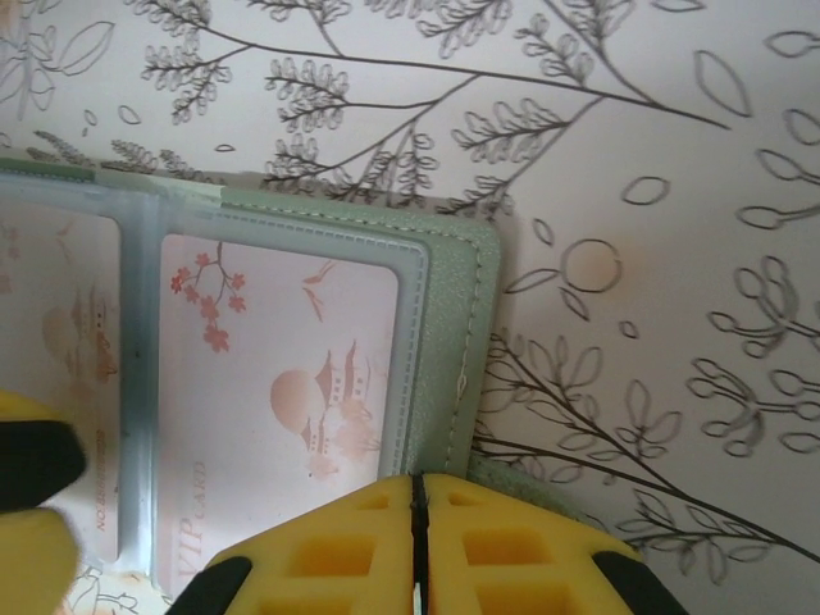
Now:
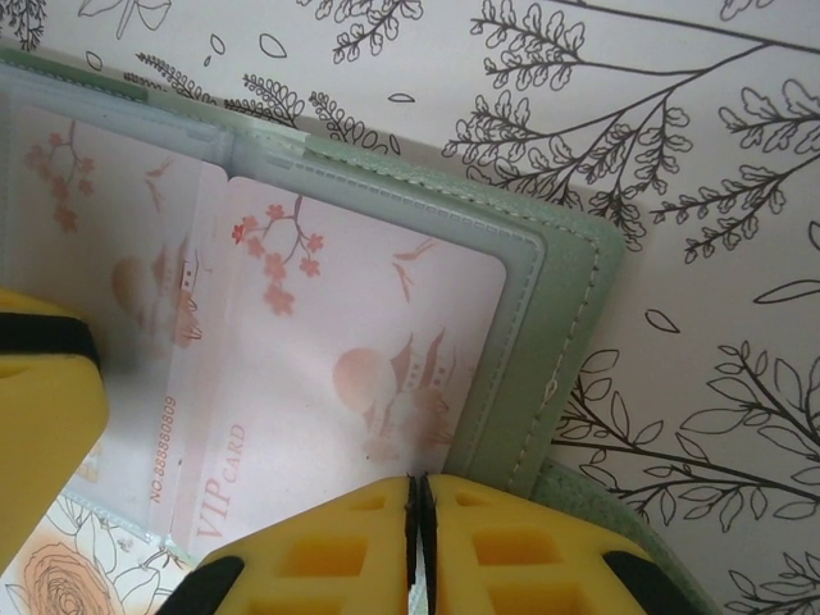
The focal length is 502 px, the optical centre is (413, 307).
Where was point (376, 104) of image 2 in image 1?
[207, 155]
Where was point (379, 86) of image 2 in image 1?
[208, 140]
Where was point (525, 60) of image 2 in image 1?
[308, 107]
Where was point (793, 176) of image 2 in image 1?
[515, 181]
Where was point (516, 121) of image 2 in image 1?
[308, 157]
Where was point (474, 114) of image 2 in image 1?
[277, 156]
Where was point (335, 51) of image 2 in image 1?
[173, 115]
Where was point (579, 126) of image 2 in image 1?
[353, 157]
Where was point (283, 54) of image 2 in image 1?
[138, 121]
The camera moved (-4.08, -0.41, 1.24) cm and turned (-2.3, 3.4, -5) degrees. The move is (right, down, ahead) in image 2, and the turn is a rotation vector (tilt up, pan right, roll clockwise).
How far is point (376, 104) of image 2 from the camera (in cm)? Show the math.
Same point in image 1: (207, 155)
Lens distortion: small
With the camera's turn undone = (207, 155) rotated by (2.3, -3.4, 5) degrees = (184, 109)
Disparity in x = 184 - 376 = -192 px
Pixels from centre = 184 - 413 = -229 px
Depth = (focal length * move right - pixels from centre * move ahead) / disparity = (502 * (-4.08) - (-229) * 1.24) / (-192) = (-2048.16 - (-283.96)) / (-192) = -1764.2 / (-192) = 9.2 cm
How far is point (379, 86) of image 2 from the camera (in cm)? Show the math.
Same point in image 1: (208, 140)
Lens distortion: small
With the camera's turn undone = (208, 140) rotated by (2.3, -3.4, 5) degrees = (186, 93)
Disparity in x = 186 - 379 = -193 px
Pixels from centre = 186 - 413 = -227 px
Depth = (focal length * move right - pixels from centre * move ahead) / disparity = (502 * (-4.08) - (-227) * 1.24) / (-193) = (-2048.16 - (-281.48)) / (-193) = -1766.68 / (-193) = 9.2 cm
